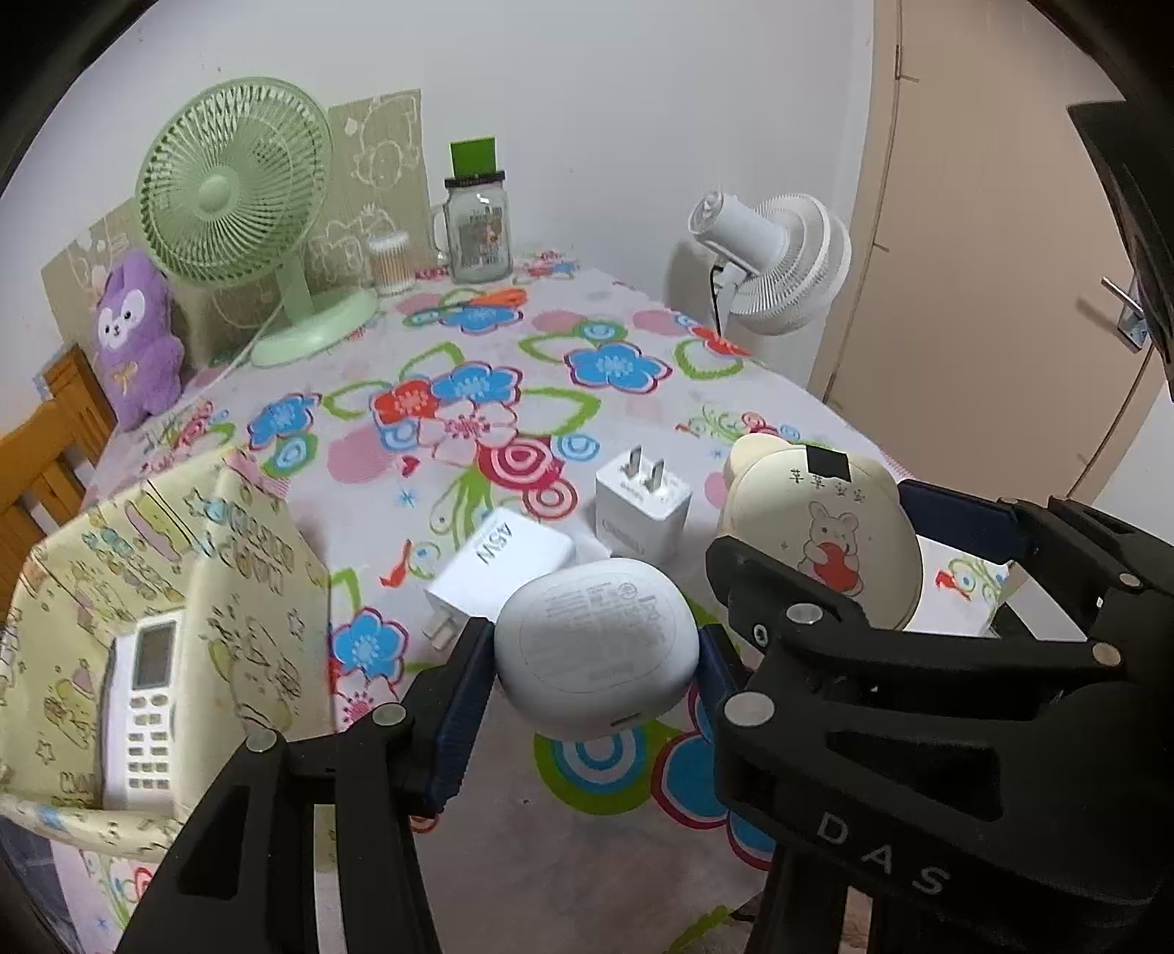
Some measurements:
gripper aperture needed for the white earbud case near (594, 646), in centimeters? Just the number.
5.0
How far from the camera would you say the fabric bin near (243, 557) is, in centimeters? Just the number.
12.3
